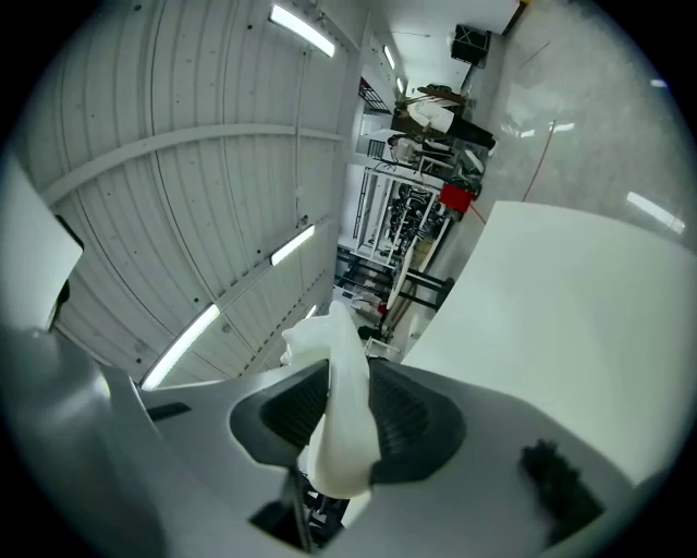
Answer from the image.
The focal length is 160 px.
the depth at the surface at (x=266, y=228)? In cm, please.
218.6

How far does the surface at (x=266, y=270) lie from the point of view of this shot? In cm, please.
231.5

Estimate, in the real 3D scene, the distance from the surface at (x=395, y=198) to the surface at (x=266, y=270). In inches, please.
99.9

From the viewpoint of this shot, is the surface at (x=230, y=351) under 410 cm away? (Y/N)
Y

